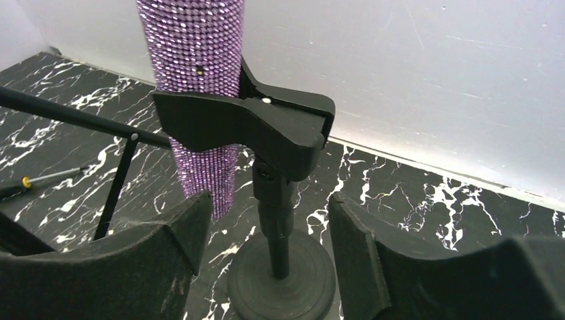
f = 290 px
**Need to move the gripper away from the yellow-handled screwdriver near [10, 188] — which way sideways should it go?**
right

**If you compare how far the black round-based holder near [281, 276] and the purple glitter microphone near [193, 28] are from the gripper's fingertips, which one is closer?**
purple glitter microphone

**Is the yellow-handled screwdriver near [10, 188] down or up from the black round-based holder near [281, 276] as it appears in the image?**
up

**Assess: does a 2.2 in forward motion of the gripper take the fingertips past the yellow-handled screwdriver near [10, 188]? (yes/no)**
No.

